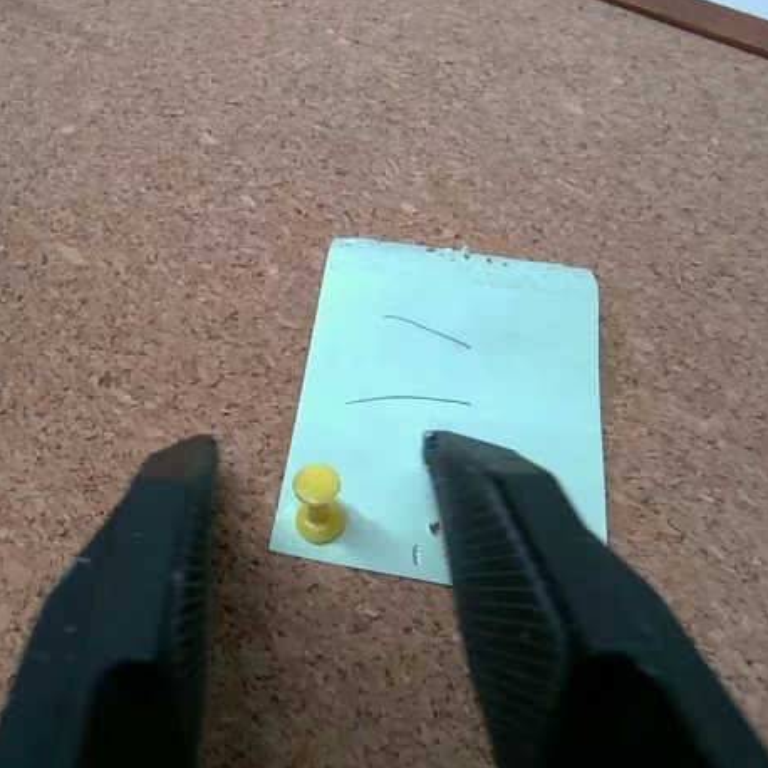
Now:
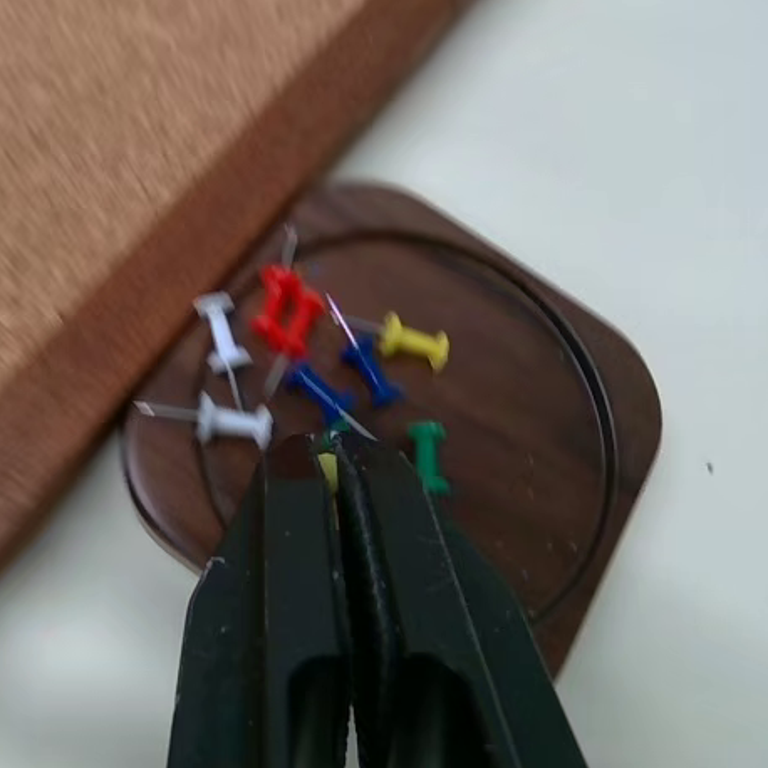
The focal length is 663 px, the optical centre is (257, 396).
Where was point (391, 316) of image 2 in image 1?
out of view
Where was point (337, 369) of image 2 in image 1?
out of view
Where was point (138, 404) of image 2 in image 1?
out of view
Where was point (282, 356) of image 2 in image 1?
out of view
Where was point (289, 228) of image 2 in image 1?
out of view
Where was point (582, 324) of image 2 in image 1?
out of view
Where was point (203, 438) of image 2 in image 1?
out of view
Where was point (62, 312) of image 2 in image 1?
out of view
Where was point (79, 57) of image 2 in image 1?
[613, 459]
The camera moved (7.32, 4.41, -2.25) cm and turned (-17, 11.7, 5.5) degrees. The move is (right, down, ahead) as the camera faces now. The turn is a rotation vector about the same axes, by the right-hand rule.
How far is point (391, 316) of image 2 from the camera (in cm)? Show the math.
In image 1: out of view, so can't triangulate
Estimated depth ≈ 13.3 cm
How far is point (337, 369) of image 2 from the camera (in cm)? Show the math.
In image 1: out of view, so can't triangulate
Estimated depth ≈ 12.8 cm
